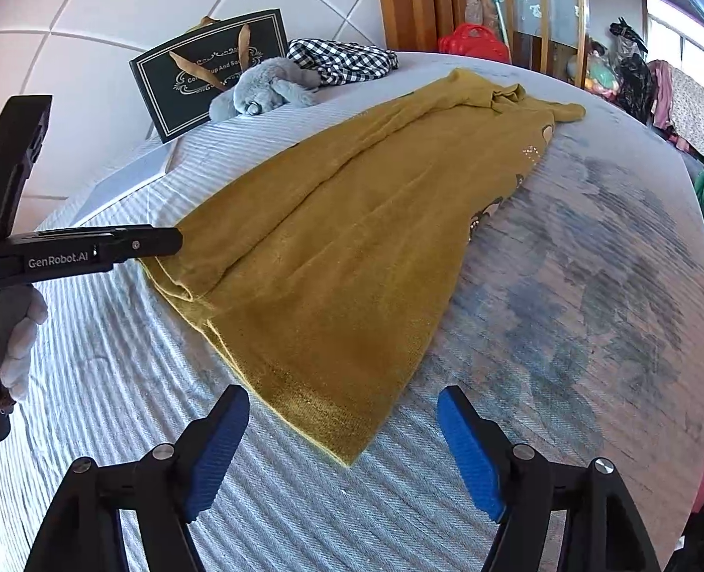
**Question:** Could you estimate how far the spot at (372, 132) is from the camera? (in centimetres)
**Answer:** about 27.6 cm

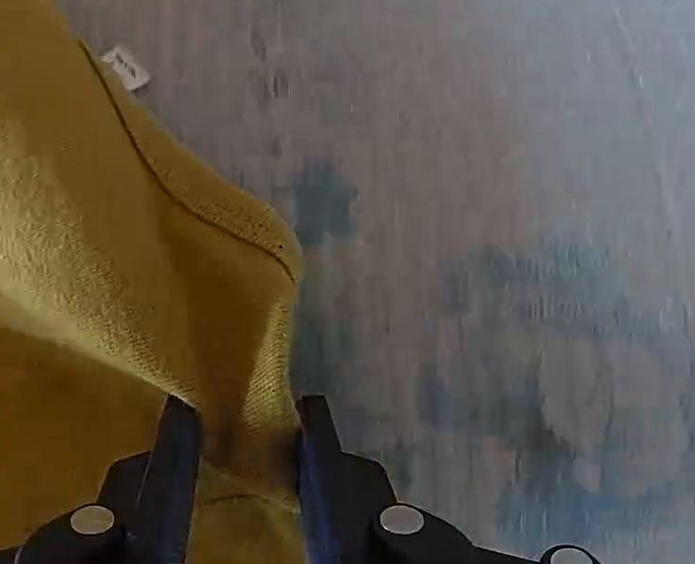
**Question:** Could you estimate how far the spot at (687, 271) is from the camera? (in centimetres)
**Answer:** about 12.5 cm

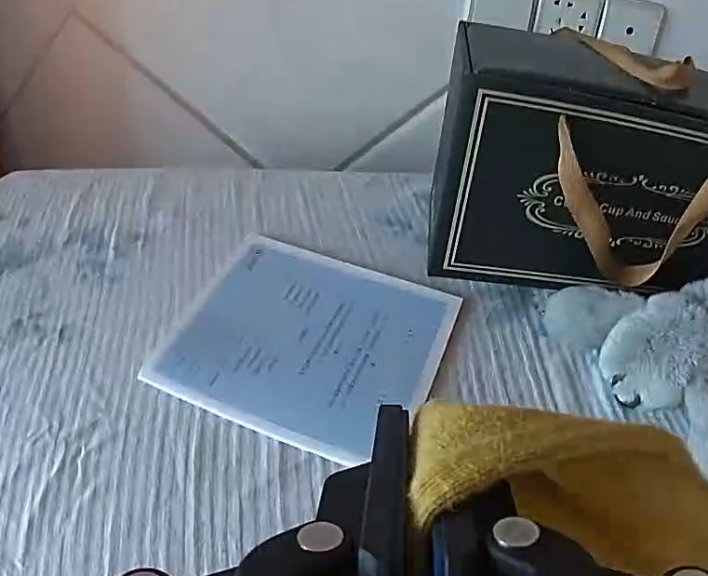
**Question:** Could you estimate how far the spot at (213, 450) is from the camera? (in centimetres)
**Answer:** about 34.8 cm

